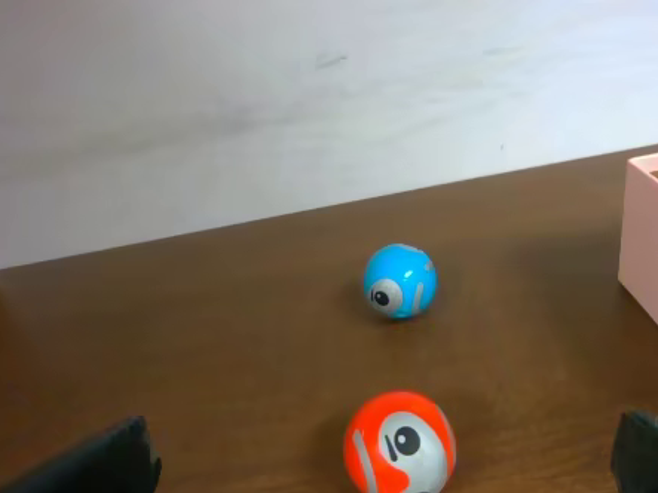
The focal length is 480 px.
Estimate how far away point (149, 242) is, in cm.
63.5
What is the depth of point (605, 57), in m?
0.55
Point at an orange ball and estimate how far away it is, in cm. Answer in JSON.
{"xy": [388, 490], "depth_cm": 22.9}
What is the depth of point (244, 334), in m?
0.42
